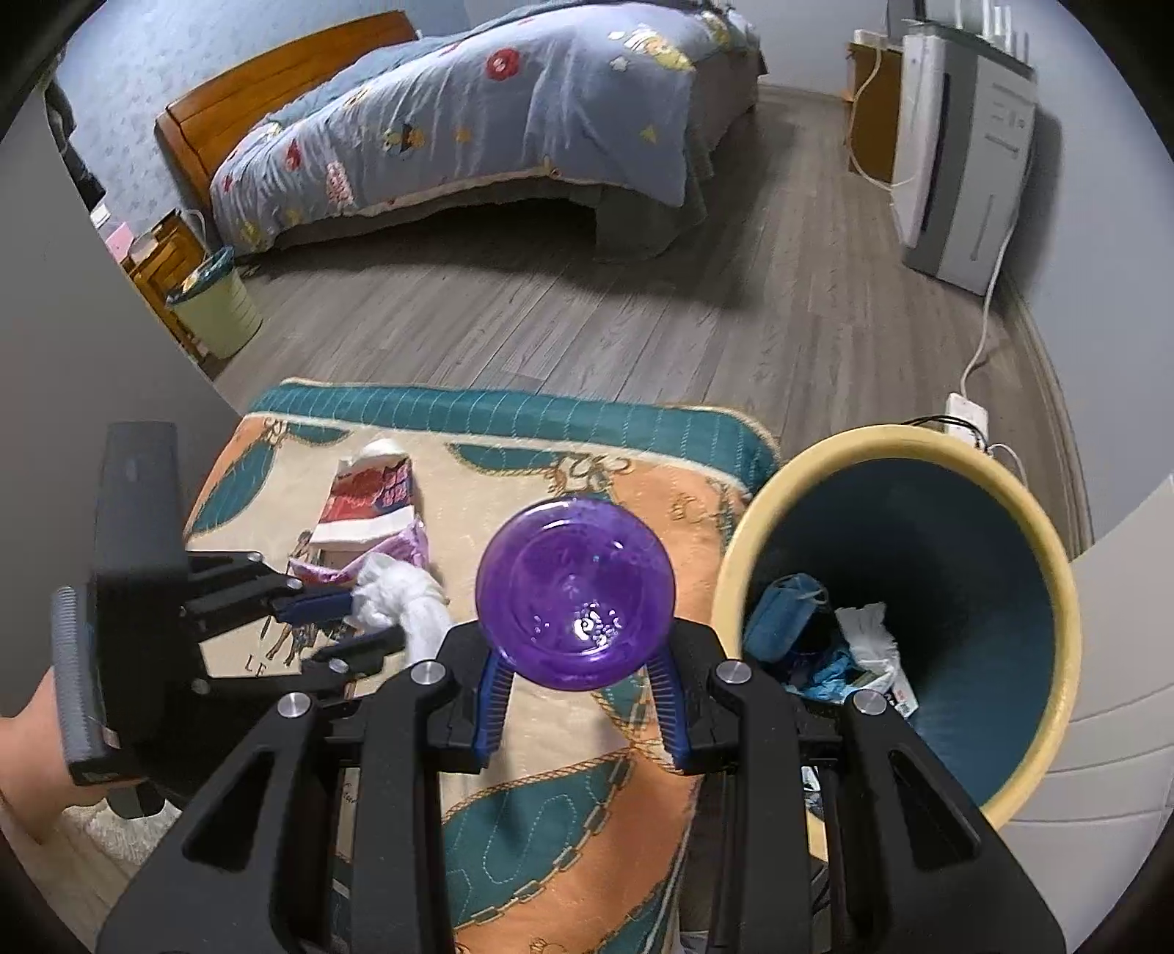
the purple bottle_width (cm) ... 3.6
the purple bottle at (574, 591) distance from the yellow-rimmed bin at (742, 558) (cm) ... 16.1
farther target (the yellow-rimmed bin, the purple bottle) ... yellow-rimmed bin
